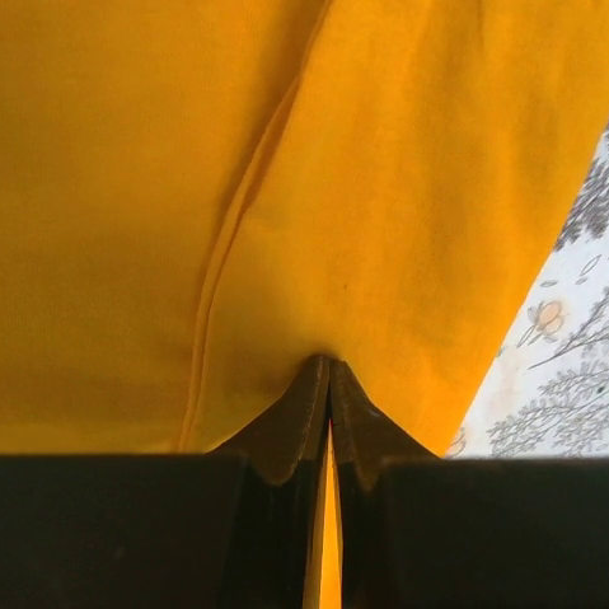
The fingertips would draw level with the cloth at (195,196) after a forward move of 0.9 cm.
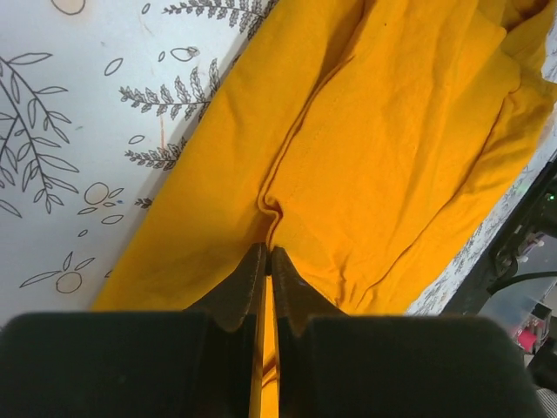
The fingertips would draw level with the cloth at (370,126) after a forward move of 5.7 cm.
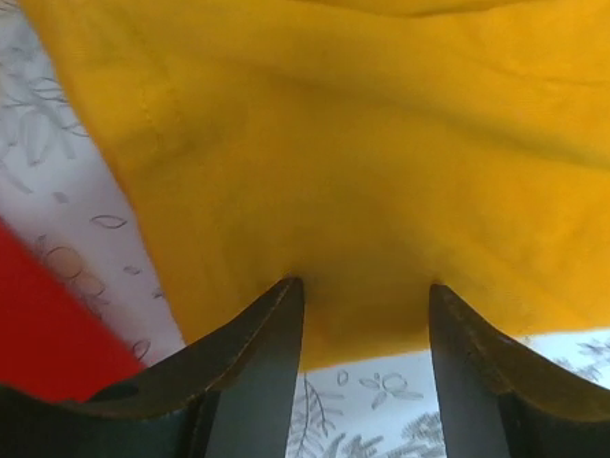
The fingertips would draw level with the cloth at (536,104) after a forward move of 2.4 cm.
